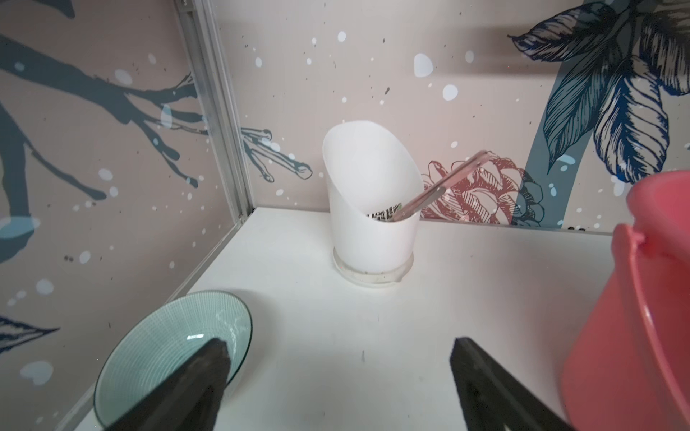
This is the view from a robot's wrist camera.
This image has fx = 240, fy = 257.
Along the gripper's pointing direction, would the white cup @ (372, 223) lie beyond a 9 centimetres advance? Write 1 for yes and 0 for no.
1

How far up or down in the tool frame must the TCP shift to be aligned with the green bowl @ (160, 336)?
Down: 11.6 centimetres

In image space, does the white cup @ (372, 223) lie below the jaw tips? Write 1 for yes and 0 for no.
0

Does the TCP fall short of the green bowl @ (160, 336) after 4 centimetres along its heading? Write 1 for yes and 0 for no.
1

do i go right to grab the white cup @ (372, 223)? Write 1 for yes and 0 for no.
1

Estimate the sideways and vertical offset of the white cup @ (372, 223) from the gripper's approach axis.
Right: 3.5 centimetres, then down: 4.2 centimetres

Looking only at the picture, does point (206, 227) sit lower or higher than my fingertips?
Higher

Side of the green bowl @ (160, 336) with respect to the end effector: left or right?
Left

